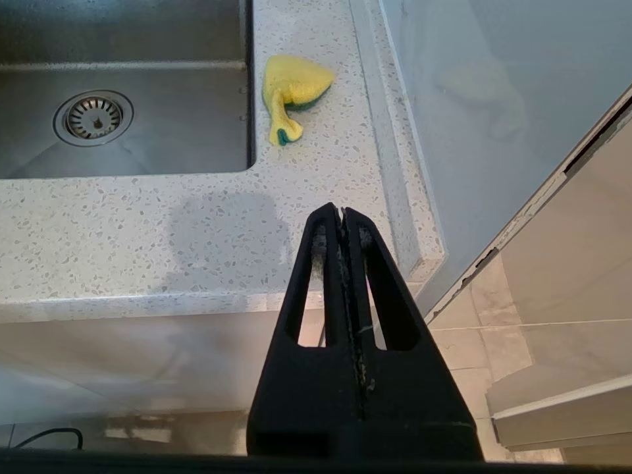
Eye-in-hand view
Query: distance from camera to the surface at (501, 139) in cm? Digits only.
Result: 22.0
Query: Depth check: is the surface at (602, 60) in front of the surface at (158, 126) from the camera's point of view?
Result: yes
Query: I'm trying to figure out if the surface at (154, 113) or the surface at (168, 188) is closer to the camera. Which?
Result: surface at (168, 188)
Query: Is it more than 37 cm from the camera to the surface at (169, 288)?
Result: no
